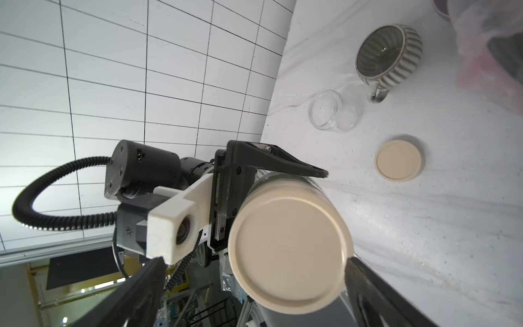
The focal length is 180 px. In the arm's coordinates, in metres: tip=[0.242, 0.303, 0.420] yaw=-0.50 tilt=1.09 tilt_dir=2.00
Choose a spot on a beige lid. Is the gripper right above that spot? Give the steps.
Beige lid: at (289, 252)
Where the gripper would land: (304, 253)
Error right in the picture ≈ -0.007 m
Error up in the picture ≈ 0.000 m
Picture right, in the arm's axes = (cos(yaw), sin(yaw)) = (cos(-0.50), sin(-0.50)) = (0.878, -0.479)
Picture up, in the arm's axes = (-sin(yaw), cos(yaw)) = (0.479, 0.878)
Move = error right × picture right + error up × picture up = -0.007 × (0.878, -0.479) + 0.000 × (0.479, 0.878) = (-0.006, 0.003) m
Goal = tip + move = (0.242, 0.303) + (-0.006, 0.003) = (0.236, 0.306) m
Length of the move = √((-0.006)² + 0.003²) = 0.007 m
Lined up (within 0.02 m)? 0.007 < 0.02, so yes
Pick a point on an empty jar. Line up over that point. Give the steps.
Empty jar: at (328, 113)
Where the gripper would land: (304, 253)
Error right in the picture ≈ -0.163 m (measured in the arm's xy plane; from this camera angle, the point appears right of the landing spot)
Error up in the picture ≈ 0.186 m
Picture right, in the arm's axes = (cos(yaw), sin(yaw)) = (cos(-0.50), sin(-0.50)) = (0.878, -0.479)
Picture up, in the arm's axes = (-sin(yaw), cos(yaw)) = (0.479, 0.878)
Move = error right × picture right + error up × picture up = -0.163 × (0.878, -0.479) + 0.186 × (0.479, 0.878) = (-0.054, 0.241) m
Goal = tip + move = (0.242, 0.303) + (-0.054, 0.241) = (0.188, 0.544) m
Length of the move = √((-0.054)² + 0.241²) = 0.247 m
Lined up already (within 0.02 m)? 0.247 ≥ 0.02, so no
